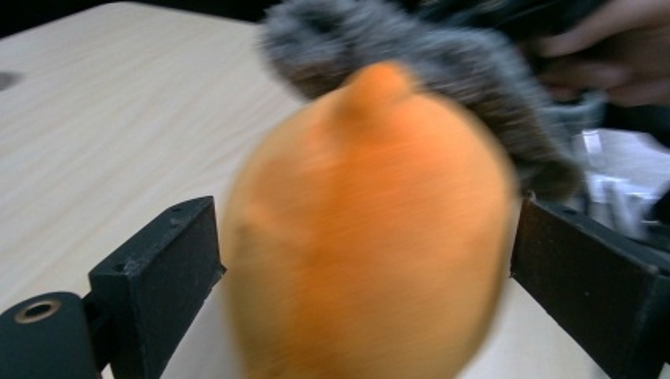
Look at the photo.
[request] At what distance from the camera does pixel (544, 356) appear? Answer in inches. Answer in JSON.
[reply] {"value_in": 6.7}
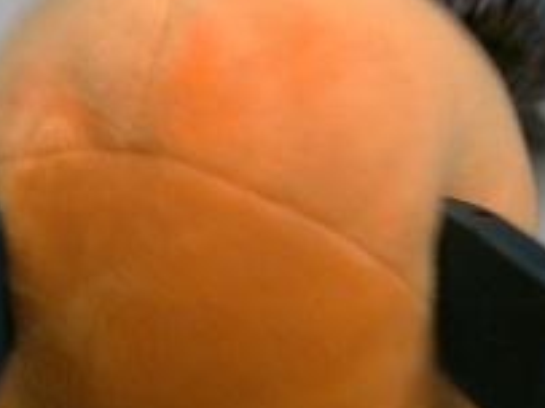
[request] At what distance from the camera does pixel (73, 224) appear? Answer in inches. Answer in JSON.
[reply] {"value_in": 3.1}
